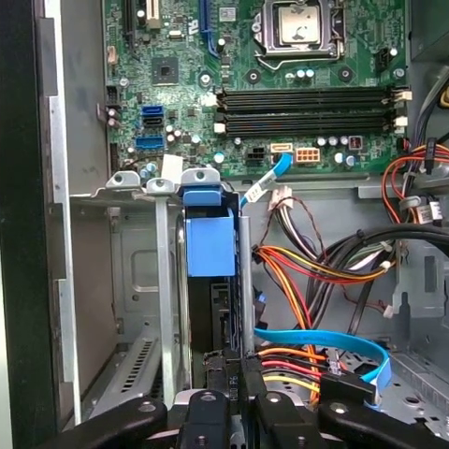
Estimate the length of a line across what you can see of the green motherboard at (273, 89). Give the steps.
Physical size ≈ 23.7 cm
Edges: (107, 89), (402, 89)
Size in pixels = 402 − 107 = 295 px
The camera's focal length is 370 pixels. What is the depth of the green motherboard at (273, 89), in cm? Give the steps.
Distance = focal length × physical size ÷ size in pixels = 370 × 23.7 ÷ 295 = 29.7 cm
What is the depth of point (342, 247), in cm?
27.0
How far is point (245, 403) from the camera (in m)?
0.126
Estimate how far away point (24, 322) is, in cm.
15.1
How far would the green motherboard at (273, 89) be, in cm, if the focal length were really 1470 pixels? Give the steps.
Distance = focal length × physical size ÷ size in pixels = 1470 × 23.7 ÷ 295 = 118.1 cm
